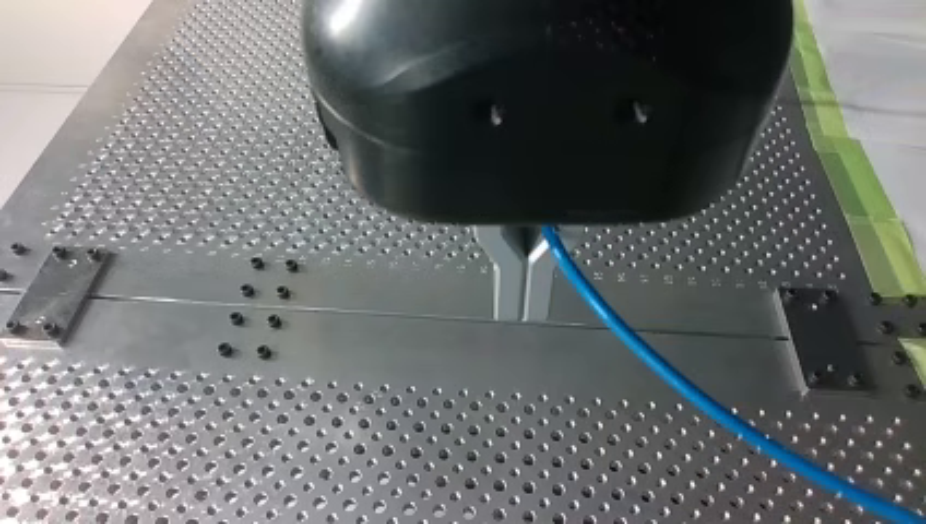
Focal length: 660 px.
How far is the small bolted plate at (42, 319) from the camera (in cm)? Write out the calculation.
Real span ≈ 9.8 cm
Opposite edges: (25, 348), (86, 250)
Span in the image = sqrt((86 - 25)^2 + (348 - 250)^2) = 115 px
Depth = focal length * real span / span in the image = 660 * 9.8 / 115 = 56.2 cm
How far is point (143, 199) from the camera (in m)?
0.628
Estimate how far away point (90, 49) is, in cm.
174.9
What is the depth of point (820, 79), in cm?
76.8
